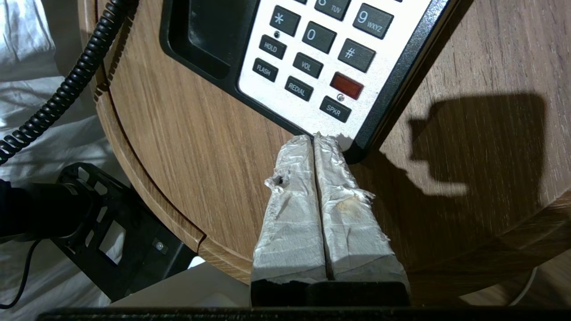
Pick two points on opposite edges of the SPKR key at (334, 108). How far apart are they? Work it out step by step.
Real span ≈ 1.5 cm
Edges: (322, 102), (348, 116)
Span in pixels = √((348 - 322)² + (116 - 102)²) = 30 px
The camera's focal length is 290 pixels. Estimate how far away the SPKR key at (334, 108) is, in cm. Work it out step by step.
Depth = focal length × real span / span in pixels = 290 × 1.5 / 30 = 14.5 cm
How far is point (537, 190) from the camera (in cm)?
13.9
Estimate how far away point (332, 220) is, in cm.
8.3
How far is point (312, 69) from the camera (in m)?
0.14
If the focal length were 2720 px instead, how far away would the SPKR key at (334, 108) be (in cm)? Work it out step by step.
Depth = focal length × real span / span in pixels = 2720 × 1.5 / 30 = 136.0 cm
